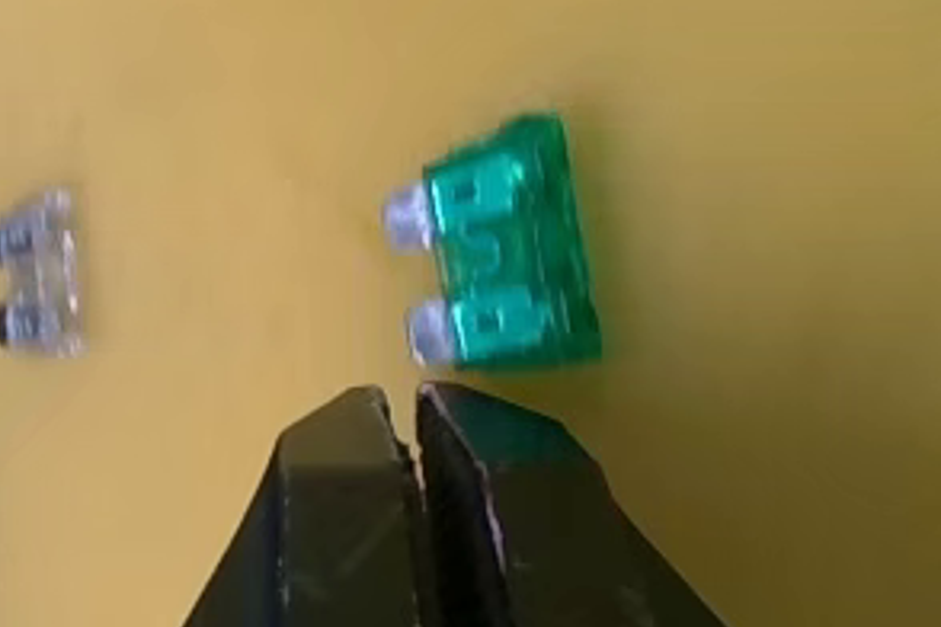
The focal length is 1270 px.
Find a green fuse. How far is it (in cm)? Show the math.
Pixel: (504, 244)
Edge pixels: (470, 144), (509, 368)
Size in pixels = sqrt((509 - 470)**2 + (368 - 144)**2) = 227 px
Physical size ~ 1.8 cm
Distance = focal length * physical size / size in pixels = 1270 * 1.8 / 227 = 10.1 cm
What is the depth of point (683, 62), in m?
0.088
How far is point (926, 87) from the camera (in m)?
0.077
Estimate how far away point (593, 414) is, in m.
0.095
